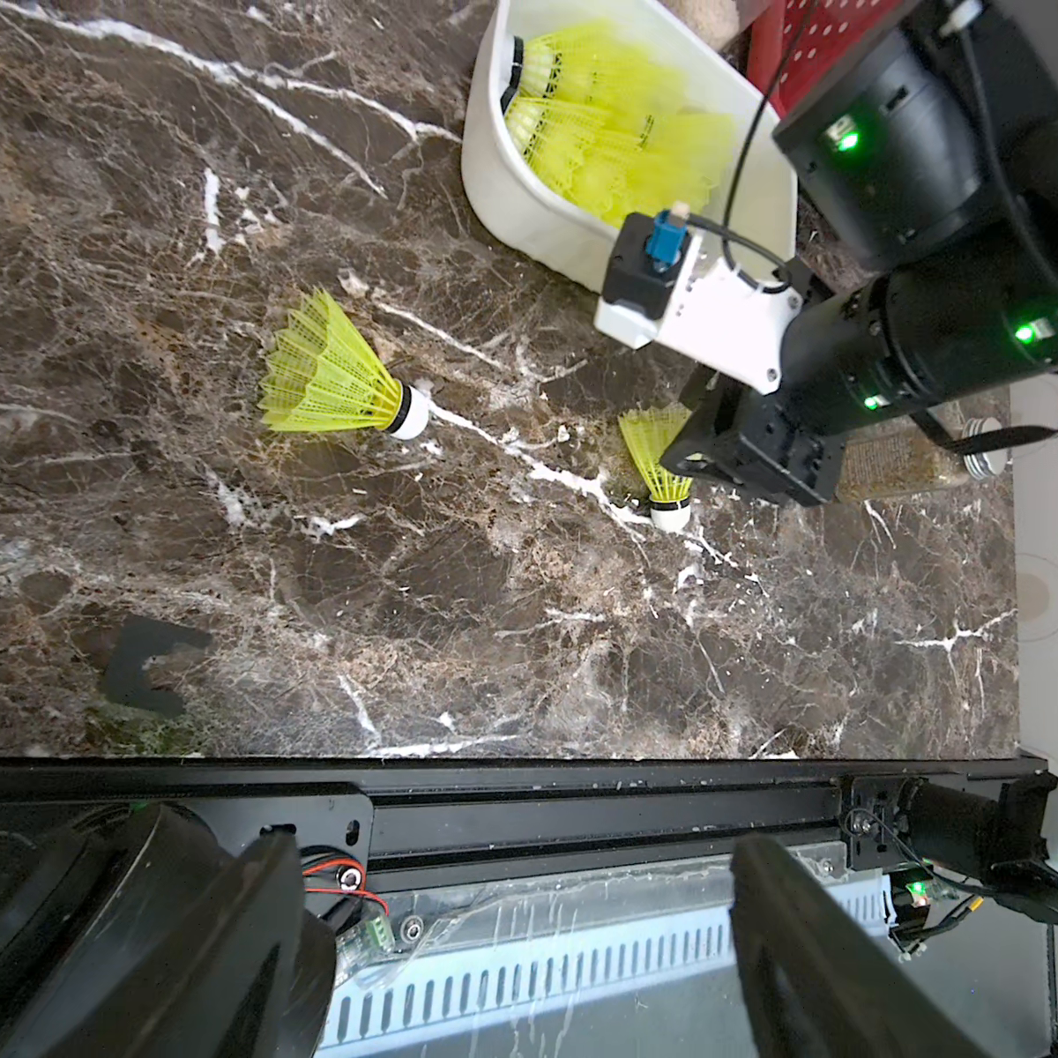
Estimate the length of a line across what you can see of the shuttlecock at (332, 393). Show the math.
True size: about 5.1 cm
Edges: (294, 431), (375, 353)
Size in pixels = sqrt((375 - 294)^2 + (431 - 353)^2) = 112 px
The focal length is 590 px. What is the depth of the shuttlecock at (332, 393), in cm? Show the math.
Depth = focal length * true size / size in pixels = 590 * 5.1 / 112 = 26.9 cm
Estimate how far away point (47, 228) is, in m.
0.256
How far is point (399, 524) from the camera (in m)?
0.325
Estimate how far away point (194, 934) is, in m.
0.071
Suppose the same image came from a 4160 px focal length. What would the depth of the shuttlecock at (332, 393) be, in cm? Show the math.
Depth = focal length * true size / size in pixels = 4160 * 5.1 / 112 = 189.4 cm
